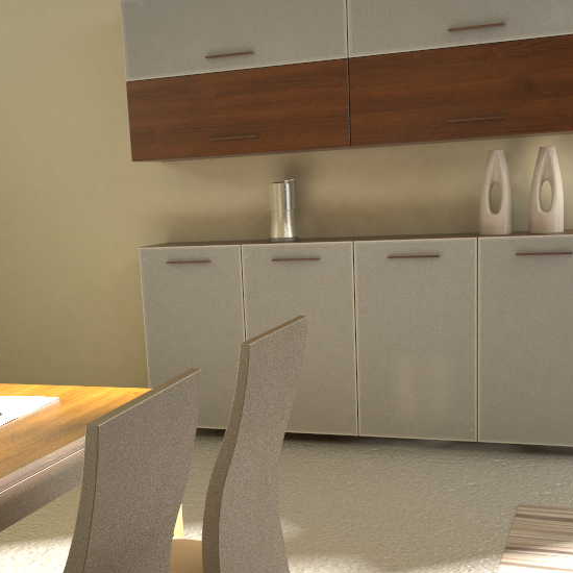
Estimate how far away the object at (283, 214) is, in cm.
469.1
